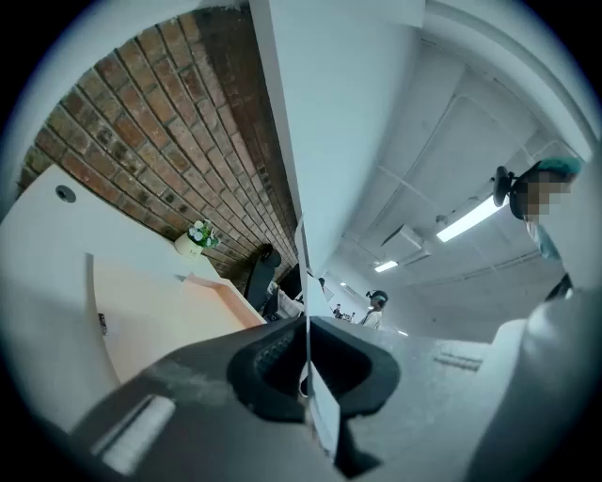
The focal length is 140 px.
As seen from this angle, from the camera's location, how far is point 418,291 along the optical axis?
3.65 m

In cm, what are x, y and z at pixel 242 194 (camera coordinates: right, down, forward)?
(-33.0, -26.3, 69.5)

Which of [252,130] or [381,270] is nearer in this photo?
[252,130]

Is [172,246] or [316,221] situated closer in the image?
[172,246]

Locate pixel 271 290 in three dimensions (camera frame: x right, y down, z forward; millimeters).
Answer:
(-415, 584, 1708)

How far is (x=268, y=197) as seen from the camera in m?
0.87

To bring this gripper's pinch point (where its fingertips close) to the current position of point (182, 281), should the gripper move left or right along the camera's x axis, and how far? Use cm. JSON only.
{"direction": "left", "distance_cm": 41.2}

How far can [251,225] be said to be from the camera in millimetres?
923

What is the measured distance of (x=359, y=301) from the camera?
5160 millimetres

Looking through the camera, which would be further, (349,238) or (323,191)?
(349,238)

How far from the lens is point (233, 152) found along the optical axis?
0.51 metres

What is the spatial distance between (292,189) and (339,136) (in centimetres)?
45.8

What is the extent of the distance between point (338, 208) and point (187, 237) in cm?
165.3

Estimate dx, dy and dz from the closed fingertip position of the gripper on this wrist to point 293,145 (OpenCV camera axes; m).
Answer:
(-0.058, -0.486, 0.440)

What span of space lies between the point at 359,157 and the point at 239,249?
1.37 m

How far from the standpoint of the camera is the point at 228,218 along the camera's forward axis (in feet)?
2.37

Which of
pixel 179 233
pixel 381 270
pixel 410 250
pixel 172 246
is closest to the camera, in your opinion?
pixel 172 246

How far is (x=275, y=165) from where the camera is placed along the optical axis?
0.73 meters

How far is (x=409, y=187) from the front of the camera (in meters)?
1.76

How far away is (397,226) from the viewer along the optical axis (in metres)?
2.62

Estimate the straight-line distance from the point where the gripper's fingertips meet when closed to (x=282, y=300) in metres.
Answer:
1.90

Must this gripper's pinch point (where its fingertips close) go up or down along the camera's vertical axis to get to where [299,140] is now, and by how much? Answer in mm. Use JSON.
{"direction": "up", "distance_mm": 517}

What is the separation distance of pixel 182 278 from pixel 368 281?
18.672 ft

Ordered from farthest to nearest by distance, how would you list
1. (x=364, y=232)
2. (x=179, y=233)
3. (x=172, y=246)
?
(x=364, y=232)
(x=179, y=233)
(x=172, y=246)

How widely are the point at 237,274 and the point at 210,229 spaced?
0.68 meters

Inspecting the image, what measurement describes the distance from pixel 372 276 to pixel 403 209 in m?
3.29

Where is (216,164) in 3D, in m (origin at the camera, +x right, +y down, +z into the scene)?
(-0.358, -0.325, 0.482)
